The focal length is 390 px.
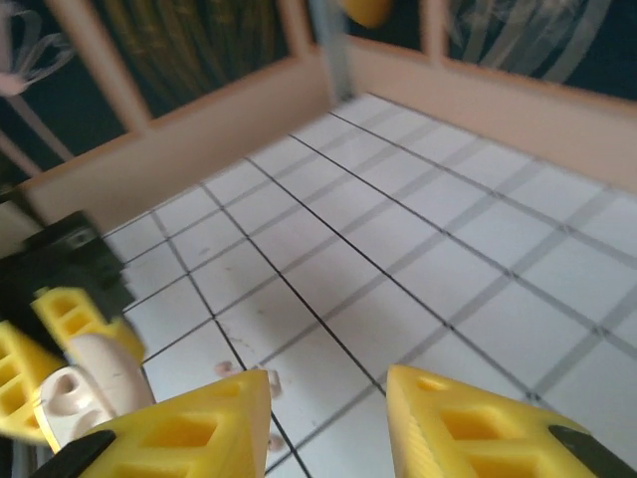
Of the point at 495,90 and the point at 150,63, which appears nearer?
the point at 495,90

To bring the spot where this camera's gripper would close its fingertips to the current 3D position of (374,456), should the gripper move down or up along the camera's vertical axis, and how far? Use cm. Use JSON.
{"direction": "down", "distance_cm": 15.5}

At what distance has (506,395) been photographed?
357 mm

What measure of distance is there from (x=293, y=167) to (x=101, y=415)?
578 mm

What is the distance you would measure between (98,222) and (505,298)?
693 millimetres

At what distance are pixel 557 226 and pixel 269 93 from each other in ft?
1.913

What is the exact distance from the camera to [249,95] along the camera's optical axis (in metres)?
0.777

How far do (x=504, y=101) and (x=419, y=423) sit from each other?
24.09 inches

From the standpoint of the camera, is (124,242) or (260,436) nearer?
(260,436)

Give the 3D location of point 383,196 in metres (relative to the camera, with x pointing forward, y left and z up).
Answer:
(0.591, -0.098, 0.070)

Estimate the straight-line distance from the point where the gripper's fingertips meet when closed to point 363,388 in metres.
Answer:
0.320

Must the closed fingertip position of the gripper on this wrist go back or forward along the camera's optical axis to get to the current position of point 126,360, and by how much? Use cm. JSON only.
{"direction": "forward", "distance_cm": 7.1}

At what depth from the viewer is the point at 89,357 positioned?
0.160m

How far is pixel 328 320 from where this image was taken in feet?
1.500

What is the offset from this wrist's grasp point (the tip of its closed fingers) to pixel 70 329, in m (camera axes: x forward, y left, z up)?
(0.093, 0.121, -0.007)

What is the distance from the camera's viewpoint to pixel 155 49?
0.651 metres

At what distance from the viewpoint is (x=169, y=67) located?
0.676 meters

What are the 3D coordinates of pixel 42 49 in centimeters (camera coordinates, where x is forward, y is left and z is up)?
(57.1, 40.5, 28.4)

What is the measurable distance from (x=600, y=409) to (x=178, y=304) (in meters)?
0.474

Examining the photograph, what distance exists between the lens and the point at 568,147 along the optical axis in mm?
522

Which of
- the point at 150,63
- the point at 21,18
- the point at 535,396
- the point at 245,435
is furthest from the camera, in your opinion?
the point at 150,63

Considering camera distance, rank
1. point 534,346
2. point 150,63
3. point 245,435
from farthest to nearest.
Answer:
1. point 150,63
2. point 534,346
3. point 245,435

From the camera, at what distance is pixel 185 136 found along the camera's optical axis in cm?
74.7

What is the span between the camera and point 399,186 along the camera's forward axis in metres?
0.599

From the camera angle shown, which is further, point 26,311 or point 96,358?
point 26,311

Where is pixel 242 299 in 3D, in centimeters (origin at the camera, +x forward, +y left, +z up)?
(50.8, 9.8, -7.2)

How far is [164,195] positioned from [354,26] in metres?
0.491
